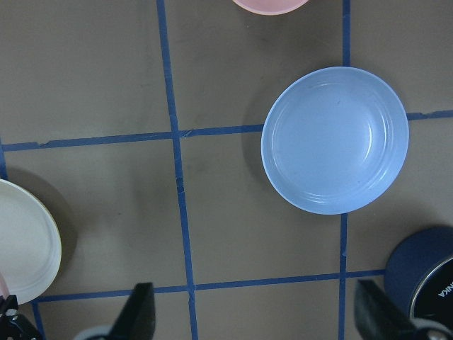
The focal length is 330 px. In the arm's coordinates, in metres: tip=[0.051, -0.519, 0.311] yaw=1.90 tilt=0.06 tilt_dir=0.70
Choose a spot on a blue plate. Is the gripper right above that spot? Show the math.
Blue plate: pixel (335, 137)
Spot straight below the gripper: (231, 173)
Error right in the picture ≈ 0.147 m
Error up in the picture ≈ 0.048 m
Picture right, in the arm's axes = (cos(yaw), sin(yaw)) = (cos(1.90), sin(1.90)) = (-0.323, 0.946)
Picture up, in the arm's axes = (-sin(yaw), cos(yaw)) = (-0.946, -0.323)
Move = error right × picture right + error up × picture up = 0.147 × (-0.323, 0.946) + 0.048 × (-0.946, -0.323) = (-0.093, 0.124) m
Goal = tip + move = (0.051, -0.519) + (-0.093, 0.124) = (-0.042, -0.395) m
Distance to move = √((-0.093)² + 0.124²) = 0.155 m
Lined up (within 0.02 m)? 0.155 ≥ 0.02, so no
